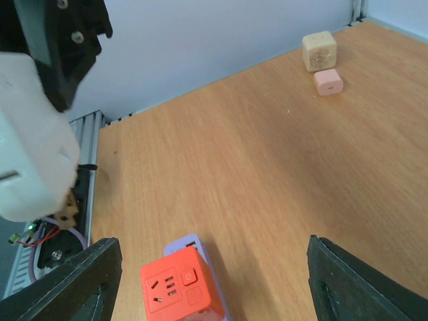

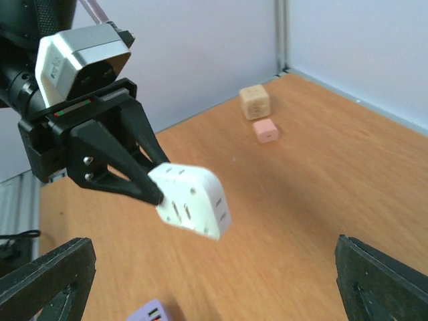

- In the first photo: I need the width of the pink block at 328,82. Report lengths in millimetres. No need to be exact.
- roughly 46 mm
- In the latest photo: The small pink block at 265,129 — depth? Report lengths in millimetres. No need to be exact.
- I'd say 533 mm.
